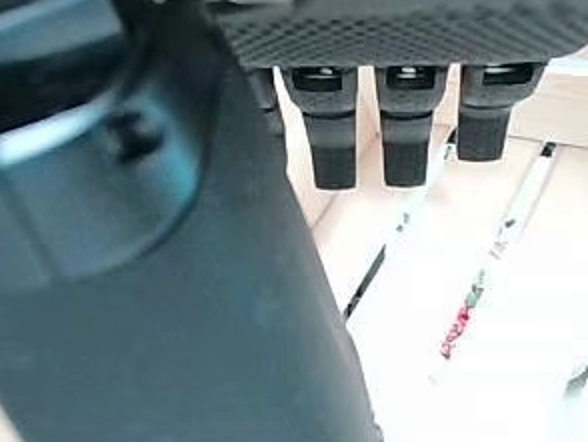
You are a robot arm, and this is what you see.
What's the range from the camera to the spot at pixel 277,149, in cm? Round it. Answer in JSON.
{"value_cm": 7}
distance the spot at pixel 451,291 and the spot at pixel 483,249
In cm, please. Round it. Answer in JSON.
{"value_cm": 3}
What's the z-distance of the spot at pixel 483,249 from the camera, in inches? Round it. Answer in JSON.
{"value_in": 12}
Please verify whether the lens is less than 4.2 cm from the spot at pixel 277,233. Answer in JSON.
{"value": false}
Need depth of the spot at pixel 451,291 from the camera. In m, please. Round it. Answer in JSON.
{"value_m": 0.30}
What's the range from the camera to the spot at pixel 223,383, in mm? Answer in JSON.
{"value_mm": 61}
